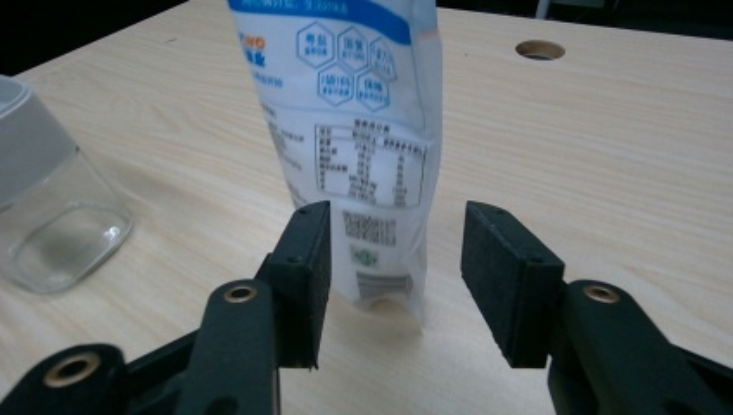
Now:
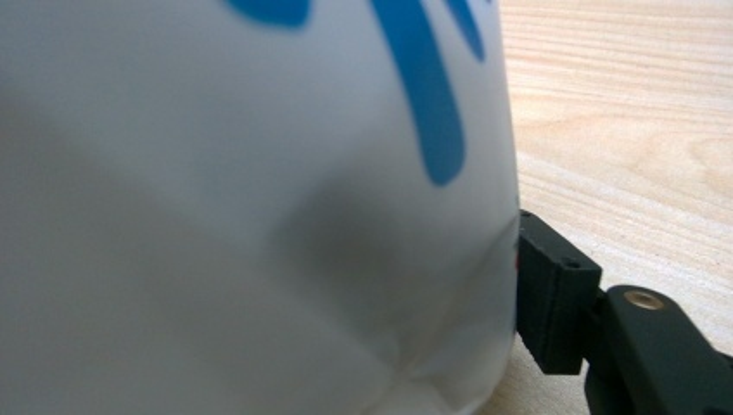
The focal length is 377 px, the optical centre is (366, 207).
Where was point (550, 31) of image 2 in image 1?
hidden
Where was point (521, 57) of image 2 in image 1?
hidden
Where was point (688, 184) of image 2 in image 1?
hidden
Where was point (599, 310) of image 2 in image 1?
on the gripper
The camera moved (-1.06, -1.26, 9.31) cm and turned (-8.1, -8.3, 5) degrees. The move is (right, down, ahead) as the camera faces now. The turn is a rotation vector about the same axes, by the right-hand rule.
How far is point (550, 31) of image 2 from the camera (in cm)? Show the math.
Same point in image 1: hidden, so can't triangulate
Estimated depth ≈ 18.9 cm
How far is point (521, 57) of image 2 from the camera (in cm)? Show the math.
Same point in image 1: hidden, so can't triangulate
Estimated depth ≈ 18.3 cm
